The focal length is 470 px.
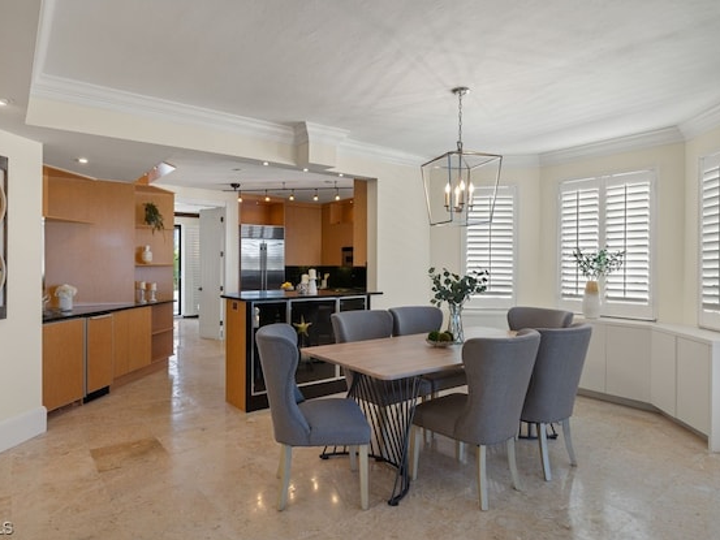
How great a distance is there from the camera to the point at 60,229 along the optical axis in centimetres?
498

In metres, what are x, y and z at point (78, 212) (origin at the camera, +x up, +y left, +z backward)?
(0.63, 3.08, -5.01)

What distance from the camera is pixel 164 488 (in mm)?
2800

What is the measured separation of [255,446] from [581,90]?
11.7 feet

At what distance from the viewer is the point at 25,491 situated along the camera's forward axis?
2716 mm

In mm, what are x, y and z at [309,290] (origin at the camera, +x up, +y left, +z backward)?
(-221, 544, -4975)

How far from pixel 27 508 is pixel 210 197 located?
568cm

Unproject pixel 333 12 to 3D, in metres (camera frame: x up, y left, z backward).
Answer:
(1.32, 0.13, -2.39)

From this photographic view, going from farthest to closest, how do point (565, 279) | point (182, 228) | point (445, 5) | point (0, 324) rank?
1. point (182, 228)
2. point (565, 279)
3. point (0, 324)
4. point (445, 5)

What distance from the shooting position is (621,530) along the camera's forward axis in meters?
2.49

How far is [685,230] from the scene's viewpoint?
14.6ft

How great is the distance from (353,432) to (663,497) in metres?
1.89

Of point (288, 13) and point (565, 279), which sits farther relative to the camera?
point (565, 279)

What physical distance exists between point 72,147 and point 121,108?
0.65 meters

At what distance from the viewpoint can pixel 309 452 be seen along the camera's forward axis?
339cm

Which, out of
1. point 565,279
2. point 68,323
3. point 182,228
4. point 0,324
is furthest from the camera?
point 182,228

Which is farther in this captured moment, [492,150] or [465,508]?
[492,150]

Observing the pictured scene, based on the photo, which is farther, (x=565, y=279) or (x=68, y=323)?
(x=565, y=279)

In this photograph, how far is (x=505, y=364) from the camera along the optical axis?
259 centimetres

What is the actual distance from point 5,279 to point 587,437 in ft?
15.1

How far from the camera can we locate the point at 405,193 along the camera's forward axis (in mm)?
5518

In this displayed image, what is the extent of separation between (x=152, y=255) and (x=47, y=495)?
3.78m

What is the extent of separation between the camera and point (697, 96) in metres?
3.69
